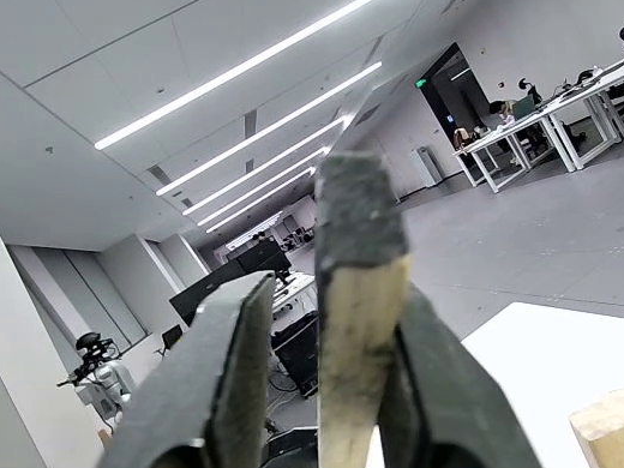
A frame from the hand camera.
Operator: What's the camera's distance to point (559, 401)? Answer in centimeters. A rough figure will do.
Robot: Approximately 45 cm
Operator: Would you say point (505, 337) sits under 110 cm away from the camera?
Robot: Yes
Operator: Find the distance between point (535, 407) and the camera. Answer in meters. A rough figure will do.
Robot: Approximately 0.46 m
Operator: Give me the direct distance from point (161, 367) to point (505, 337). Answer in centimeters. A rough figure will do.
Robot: Approximately 70 cm
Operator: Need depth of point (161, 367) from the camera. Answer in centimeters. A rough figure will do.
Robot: Approximately 6 cm
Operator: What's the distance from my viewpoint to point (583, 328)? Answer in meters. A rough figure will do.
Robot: Approximately 0.54 m
